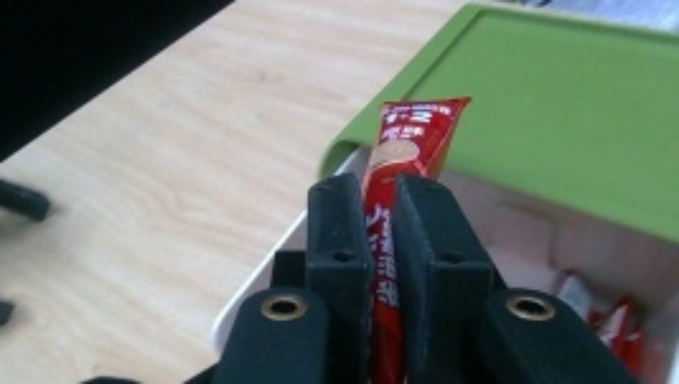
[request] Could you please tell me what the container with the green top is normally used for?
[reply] It is normally used for storing small items and keeping them together.
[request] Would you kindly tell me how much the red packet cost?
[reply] Sorry, the photo can't tell me.
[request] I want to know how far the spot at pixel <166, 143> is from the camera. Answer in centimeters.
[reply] Roughly 45.9 centimetres from the viewpoint.
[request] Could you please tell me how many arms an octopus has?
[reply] It has eight arms.
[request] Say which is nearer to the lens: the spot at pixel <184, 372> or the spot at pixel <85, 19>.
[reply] That would be the spot at pixel <184, 372>.
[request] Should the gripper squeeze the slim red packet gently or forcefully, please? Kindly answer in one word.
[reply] Gently
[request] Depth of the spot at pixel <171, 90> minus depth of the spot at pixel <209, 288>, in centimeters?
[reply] Around 17.3 centimetres deeper.
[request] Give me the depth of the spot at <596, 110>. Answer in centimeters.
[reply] Roughly 22.2 centimetres.
